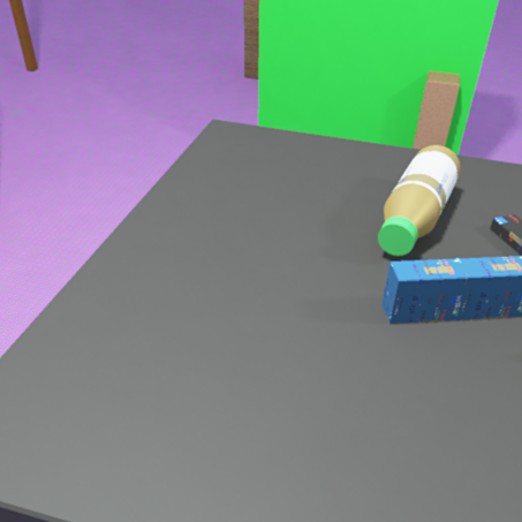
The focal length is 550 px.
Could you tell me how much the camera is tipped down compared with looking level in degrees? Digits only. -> 38
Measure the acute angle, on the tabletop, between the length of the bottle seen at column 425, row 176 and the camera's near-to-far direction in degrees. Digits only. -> 27
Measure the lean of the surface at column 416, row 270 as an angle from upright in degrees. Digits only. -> 90
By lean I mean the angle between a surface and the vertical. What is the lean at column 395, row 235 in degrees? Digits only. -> 0
